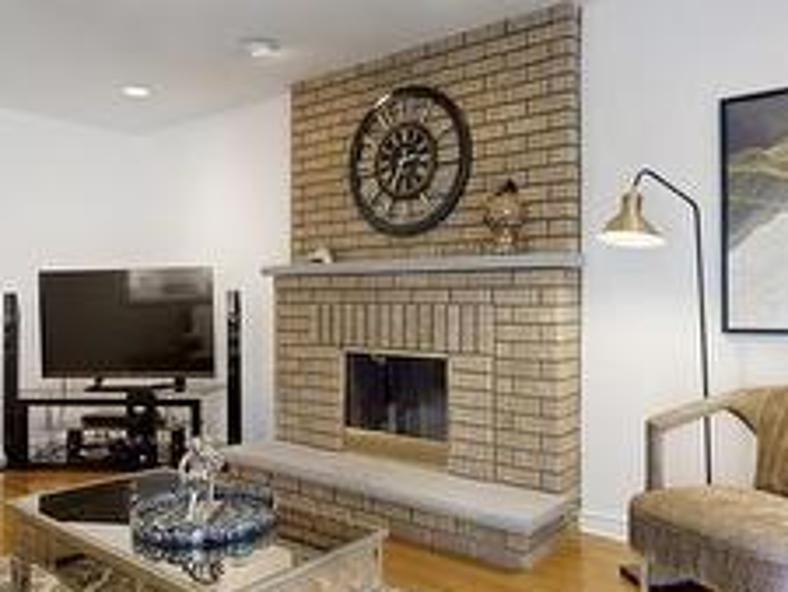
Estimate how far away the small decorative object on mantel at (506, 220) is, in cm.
324.4
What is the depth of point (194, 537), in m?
1.863
